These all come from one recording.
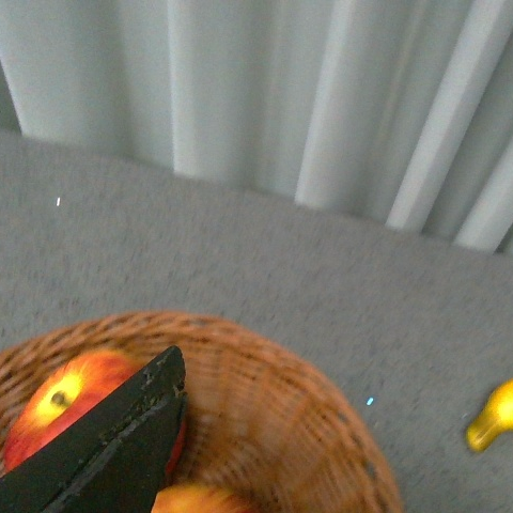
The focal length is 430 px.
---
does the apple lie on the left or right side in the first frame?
Left.
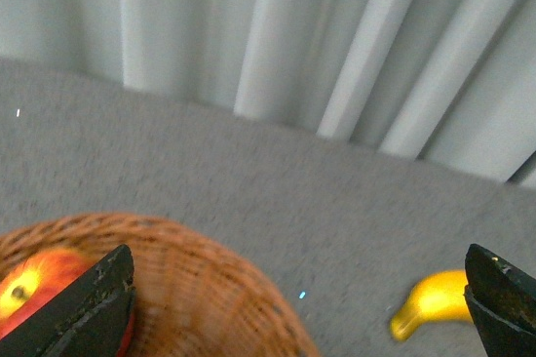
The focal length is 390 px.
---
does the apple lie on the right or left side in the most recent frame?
Left.
